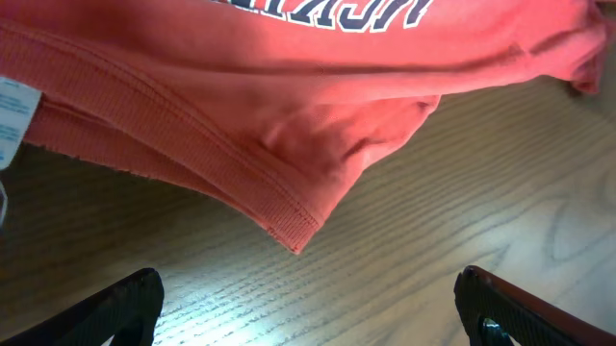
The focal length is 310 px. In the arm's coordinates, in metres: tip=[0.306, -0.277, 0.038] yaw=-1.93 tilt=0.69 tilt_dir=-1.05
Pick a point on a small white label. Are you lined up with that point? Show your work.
Small white label: at (20, 97)
Where the gripper would land, going straight down: (257, 255)
Error right in the picture ≈ -0.081 m
Error up in the picture ≈ 0.058 m
Picture right, in the arm's axes = (cos(yaw), sin(yaw)) = (cos(-1.93), sin(-1.93)) = (-0.352, -0.936)
Picture up, in the arm's axes = (-sin(yaw), cos(yaw)) = (0.936, -0.352)
Move = error right * picture right + error up * picture up = -0.081 * (-0.352, -0.936) + 0.058 * (0.936, -0.352) = (0.083, 0.055) m
Target = tip + move = (0.306, -0.277) + (0.083, 0.055) = (0.389, -0.222) m
Distance to move = sqrt(0.083^2 + 0.055^2) = 0.100 m
Lined up (within 0.02 m)? 0.100 >= 0.02, so no
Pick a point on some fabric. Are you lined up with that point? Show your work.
Fabric: at (243, 99)
Where the gripper would land, going straight down: (257, 255)
Error right in the picture ≈ -0.009 m
Error up in the picture ≈ 0.067 m
Picture right, in the arm's axes = (cos(yaw), sin(yaw)) = (cos(-1.93), sin(-1.93)) = (-0.352, -0.936)
Picture up, in the arm's axes = (-sin(yaw), cos(yaw)) = (0.936, -0.352)
Move = error right * picture right + error up * picture up = -0.009 * (-0.352, -0.936) + 0.067 * (0.936, -0.352) = (0.066, -0.015) m
Target = tip + move = (0.306, -0.277) + (0.066, -0.015) = (0.372, -0.292) m
Distance to move = sqrt(0.066^2 + (-0.015)^2) = 0.068 m
Lined up (within 0.02 m)? 0.068 >= 0.02, so no
